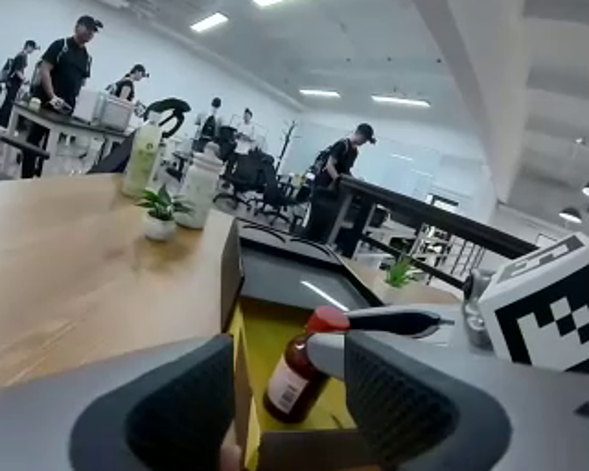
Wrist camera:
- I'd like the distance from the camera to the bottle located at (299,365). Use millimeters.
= 210
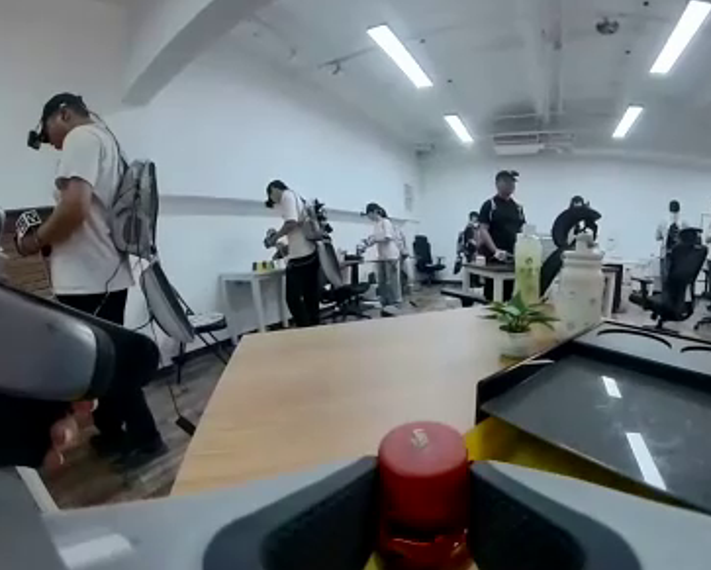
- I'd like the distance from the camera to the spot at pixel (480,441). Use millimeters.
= 173
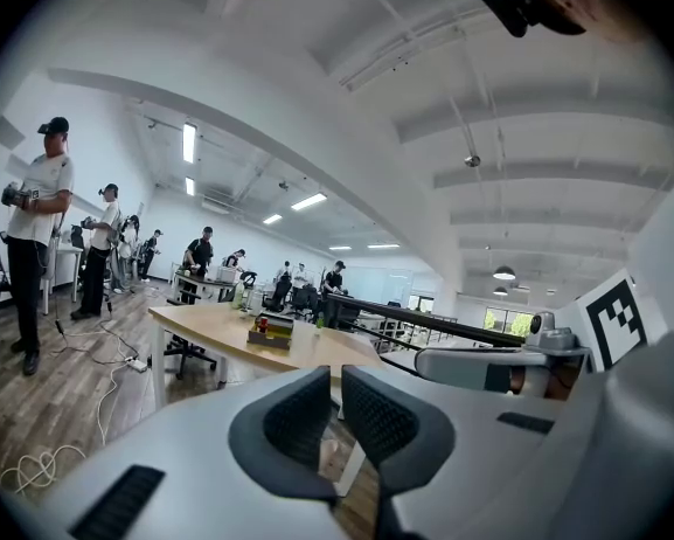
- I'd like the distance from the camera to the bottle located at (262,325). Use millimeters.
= 748
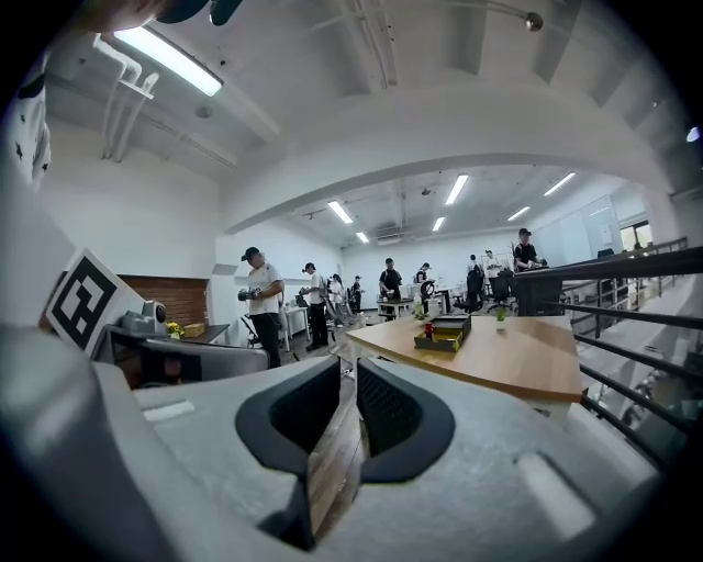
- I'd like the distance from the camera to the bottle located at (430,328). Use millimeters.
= 723
